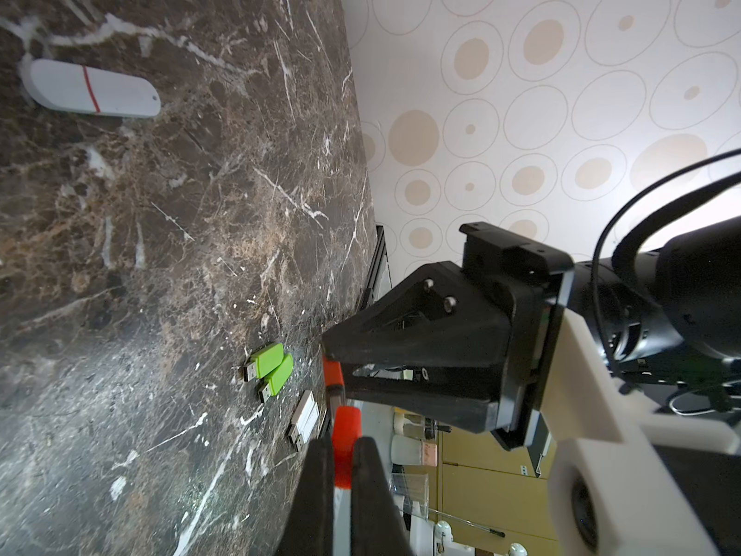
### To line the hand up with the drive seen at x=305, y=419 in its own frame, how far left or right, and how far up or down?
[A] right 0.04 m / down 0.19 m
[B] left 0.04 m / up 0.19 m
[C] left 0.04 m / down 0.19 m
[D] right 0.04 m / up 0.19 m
[C] left 0.04 m / down 0.19 m

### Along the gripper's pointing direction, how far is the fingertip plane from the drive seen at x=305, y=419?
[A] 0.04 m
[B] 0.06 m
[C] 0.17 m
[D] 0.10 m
[C] 0.17 m

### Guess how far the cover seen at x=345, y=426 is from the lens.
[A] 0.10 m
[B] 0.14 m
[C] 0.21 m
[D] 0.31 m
[A] 0.10 m

